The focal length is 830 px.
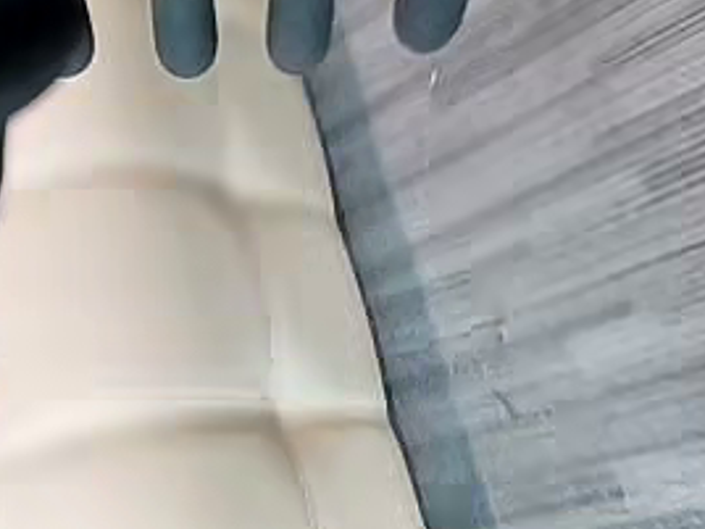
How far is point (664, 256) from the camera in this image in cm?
70.0

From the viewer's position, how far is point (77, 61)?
0.237 feet

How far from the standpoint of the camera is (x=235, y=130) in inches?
29.88

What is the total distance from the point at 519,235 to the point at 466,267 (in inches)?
2.04

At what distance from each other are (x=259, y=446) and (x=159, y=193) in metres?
0.204

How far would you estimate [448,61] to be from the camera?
0.813 meters

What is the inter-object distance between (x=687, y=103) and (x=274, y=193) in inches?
12.81

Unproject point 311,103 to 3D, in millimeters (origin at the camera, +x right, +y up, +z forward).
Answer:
(-42, 171, 892)

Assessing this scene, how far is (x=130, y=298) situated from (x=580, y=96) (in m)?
0.412

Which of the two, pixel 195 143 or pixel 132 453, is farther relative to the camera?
pixel 195 143

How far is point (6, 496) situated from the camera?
1.620ft

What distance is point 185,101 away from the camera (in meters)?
0.706

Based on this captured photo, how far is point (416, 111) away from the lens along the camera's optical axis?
825 millimetres

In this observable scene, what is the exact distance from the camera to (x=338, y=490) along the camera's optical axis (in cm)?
67.9

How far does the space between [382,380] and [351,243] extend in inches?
5.36

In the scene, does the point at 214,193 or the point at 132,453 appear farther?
the point at 214,193

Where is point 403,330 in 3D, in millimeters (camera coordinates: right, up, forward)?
(44, -60, 805)

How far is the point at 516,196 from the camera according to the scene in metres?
0.762

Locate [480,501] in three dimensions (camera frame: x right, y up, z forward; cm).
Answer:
(10.0, -19.6, 74.9)

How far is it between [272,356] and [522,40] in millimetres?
354
